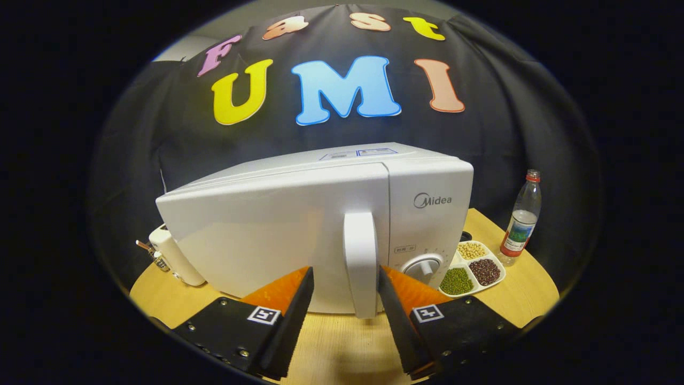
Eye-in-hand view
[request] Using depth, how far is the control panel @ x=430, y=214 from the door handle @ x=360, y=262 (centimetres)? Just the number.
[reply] 6.1
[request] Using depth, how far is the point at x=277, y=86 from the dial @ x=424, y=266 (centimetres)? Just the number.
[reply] 71.0
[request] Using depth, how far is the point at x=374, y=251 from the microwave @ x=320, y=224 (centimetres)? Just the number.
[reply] 4.5
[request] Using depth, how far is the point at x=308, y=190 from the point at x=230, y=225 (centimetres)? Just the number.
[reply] 8.9
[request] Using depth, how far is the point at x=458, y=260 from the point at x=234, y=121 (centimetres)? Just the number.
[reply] 84.5
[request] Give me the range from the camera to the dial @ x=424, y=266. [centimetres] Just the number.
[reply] 13.2
